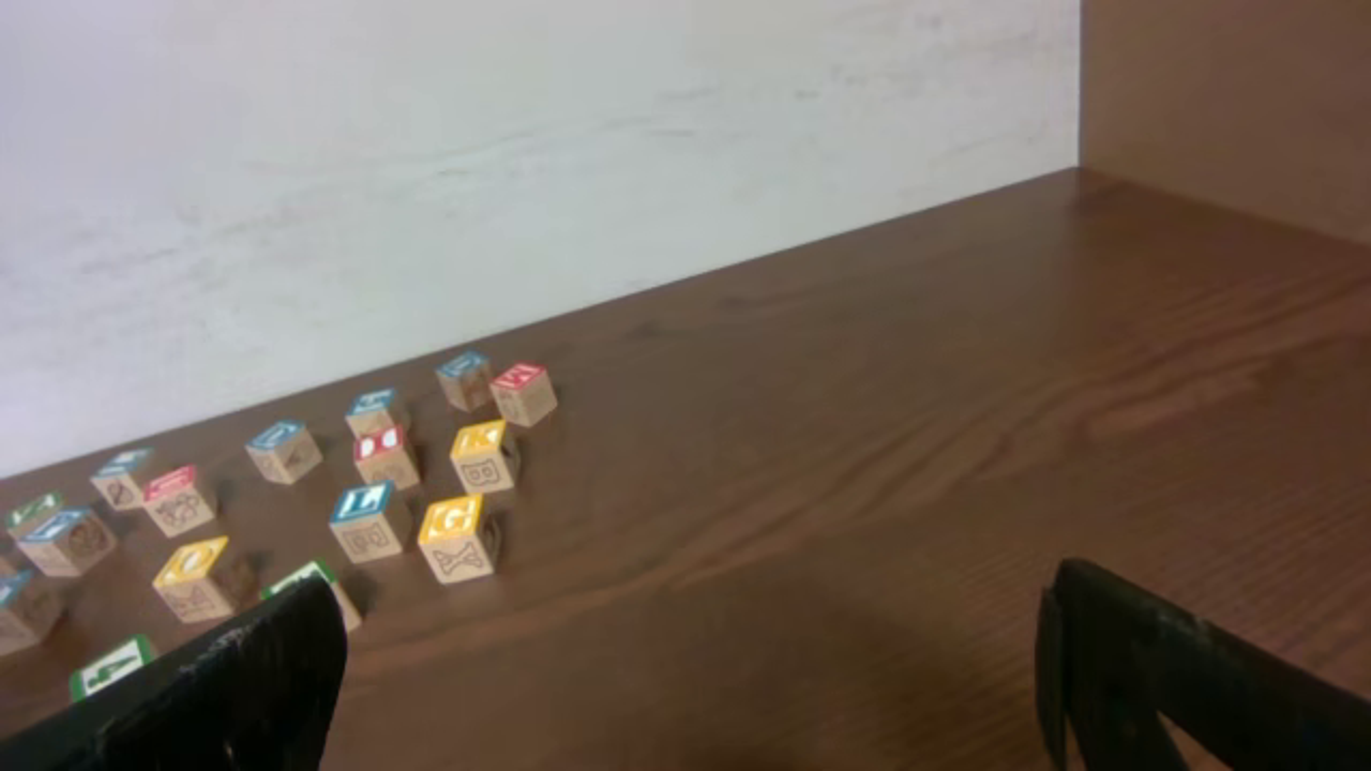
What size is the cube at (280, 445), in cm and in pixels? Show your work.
Physical size ~ 3.9 cm
Edge pixels: (269, 428), (301, 476)
Apparent size = sqrt((301 - 269)**2 + (476 - 428)**2) = 58 px
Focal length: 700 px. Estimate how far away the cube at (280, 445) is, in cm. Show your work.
Depth = focal length * physical size / apparent size = 700 * 3.9 / 58 = 47.1 cm
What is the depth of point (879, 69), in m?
0.59
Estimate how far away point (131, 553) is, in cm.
43.9
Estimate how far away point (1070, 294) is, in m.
0.48
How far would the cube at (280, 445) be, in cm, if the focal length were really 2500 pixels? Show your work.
Depth = focal length * physical size / apparent size = 2500 * 3.9 / 58 = 168.1 cm
